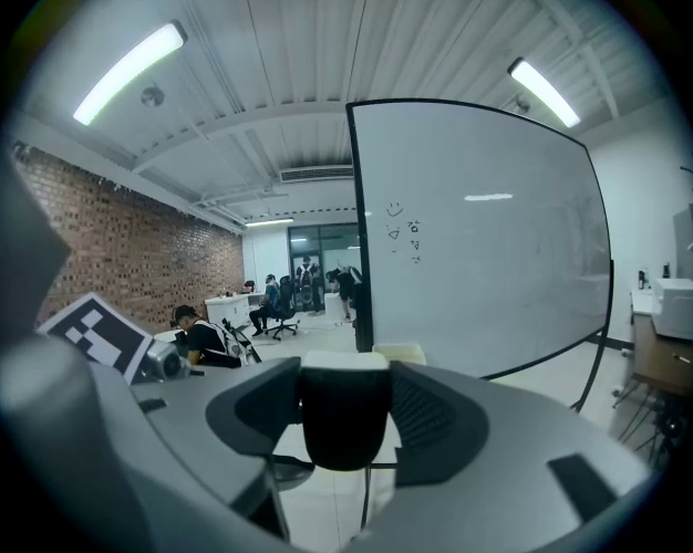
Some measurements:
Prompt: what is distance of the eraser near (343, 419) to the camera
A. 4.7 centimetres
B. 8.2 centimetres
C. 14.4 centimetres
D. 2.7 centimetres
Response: B.

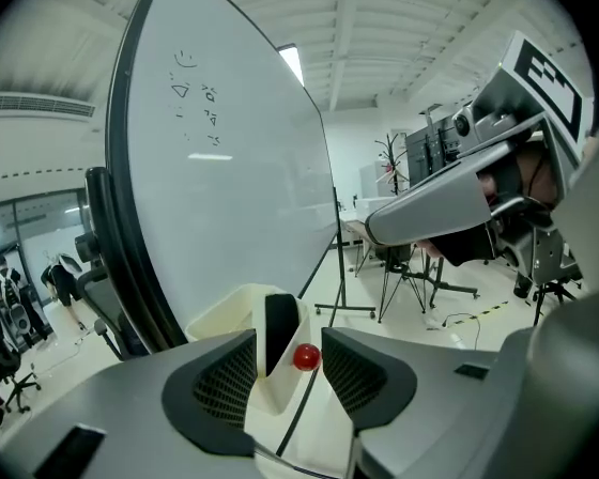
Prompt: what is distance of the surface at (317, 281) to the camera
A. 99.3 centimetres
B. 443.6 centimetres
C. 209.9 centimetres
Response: C.

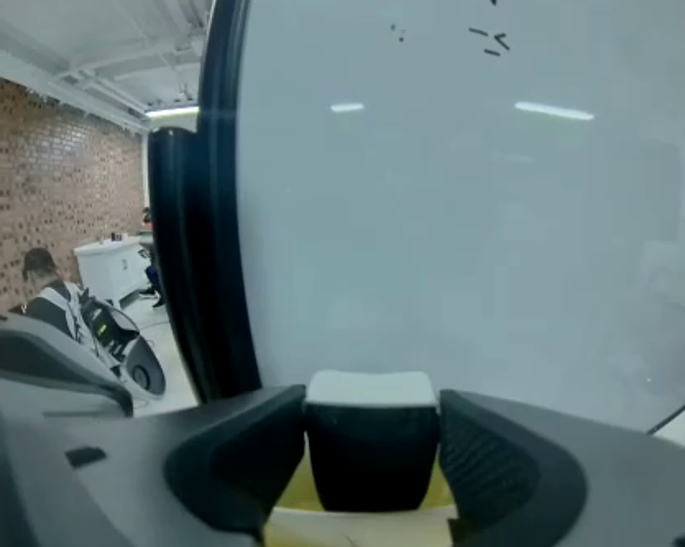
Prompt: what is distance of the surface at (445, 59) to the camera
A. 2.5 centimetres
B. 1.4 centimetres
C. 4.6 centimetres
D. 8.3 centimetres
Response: D.

